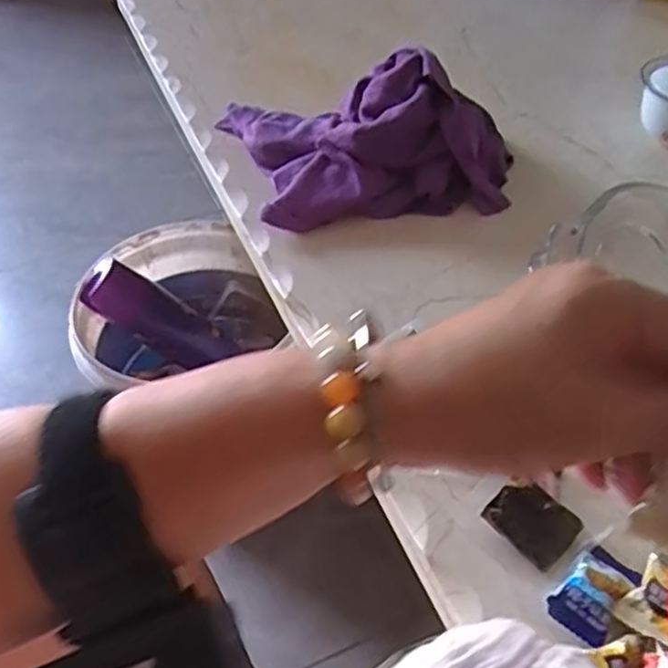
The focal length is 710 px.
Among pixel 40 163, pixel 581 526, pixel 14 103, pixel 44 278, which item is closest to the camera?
pixel 581 526

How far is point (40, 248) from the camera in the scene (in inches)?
48.20

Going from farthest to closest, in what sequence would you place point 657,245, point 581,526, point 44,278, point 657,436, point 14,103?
point 14,103
point 44,278
point 657,245
point 581,526
point 657,436

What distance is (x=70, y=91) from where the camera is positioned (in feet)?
4.902

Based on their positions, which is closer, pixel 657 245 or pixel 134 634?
pixel 134 634

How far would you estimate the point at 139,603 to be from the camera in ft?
0.762

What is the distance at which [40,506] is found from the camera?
0.222 meters

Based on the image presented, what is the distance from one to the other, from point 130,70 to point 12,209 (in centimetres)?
42.7

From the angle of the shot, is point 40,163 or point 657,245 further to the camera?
point 40,163

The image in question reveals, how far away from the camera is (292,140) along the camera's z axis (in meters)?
0.557

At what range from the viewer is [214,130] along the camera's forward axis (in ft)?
2.041

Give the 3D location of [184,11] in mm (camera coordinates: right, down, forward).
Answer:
(-158, -342, 756)

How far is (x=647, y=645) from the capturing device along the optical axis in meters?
0.317

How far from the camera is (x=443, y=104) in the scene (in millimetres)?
523

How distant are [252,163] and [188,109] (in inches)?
4.51

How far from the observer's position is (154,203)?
4.147 ft

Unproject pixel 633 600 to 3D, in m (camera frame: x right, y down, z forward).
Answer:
(0.141, 0.125, 0.335)

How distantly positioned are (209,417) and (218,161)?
414mm

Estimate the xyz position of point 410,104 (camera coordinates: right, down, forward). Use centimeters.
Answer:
(5.5, -16.6, 51.6)

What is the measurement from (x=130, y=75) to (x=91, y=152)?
0.817 ft

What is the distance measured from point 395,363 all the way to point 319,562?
788 millimetres

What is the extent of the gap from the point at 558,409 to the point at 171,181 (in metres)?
1.174

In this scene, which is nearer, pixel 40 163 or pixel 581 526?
pixel 581 526
